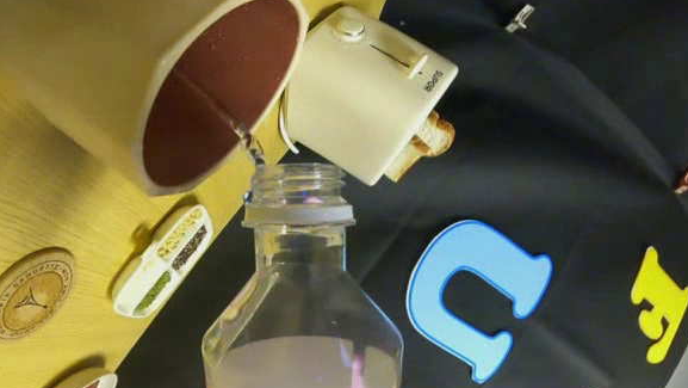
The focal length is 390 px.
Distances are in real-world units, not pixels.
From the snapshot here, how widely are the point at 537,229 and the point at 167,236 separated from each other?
78.7 centimetres

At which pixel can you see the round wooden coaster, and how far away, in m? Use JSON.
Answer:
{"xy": [28, 295], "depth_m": 0.187}

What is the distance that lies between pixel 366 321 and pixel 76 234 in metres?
0.231

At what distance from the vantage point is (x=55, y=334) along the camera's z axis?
24.3 centimetres

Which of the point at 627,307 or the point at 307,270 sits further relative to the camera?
the point at 627,307

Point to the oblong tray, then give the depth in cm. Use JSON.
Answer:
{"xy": [163, 245], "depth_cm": 36.2}

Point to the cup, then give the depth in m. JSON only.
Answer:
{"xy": [148, 62], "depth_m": 0.073}

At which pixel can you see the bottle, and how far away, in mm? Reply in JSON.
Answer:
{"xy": [303, 379], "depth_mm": 88}

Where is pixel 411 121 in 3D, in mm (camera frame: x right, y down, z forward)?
(72, -89, 404)

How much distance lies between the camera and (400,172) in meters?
0.541

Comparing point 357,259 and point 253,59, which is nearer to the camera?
point 253,59

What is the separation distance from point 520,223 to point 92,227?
83.2cm

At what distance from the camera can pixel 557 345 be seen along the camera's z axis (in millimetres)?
755

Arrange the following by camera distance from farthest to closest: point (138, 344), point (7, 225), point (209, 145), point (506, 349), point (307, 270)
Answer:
point (506, 349)
point (138, 344)
point (7, 225)
point (209, 145)
point (307, 270)

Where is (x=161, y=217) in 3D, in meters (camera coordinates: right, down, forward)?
(-0.180, 0.024, 0.357)

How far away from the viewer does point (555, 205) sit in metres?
0.862

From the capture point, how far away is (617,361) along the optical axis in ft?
2.518

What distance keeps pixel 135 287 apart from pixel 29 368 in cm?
14.5

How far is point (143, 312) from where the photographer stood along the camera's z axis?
37.1cm

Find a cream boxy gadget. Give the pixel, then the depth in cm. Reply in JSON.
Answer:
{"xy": [369, 92], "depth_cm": 40.0}

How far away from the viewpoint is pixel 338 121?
46.1 cm

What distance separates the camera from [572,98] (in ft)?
3.102
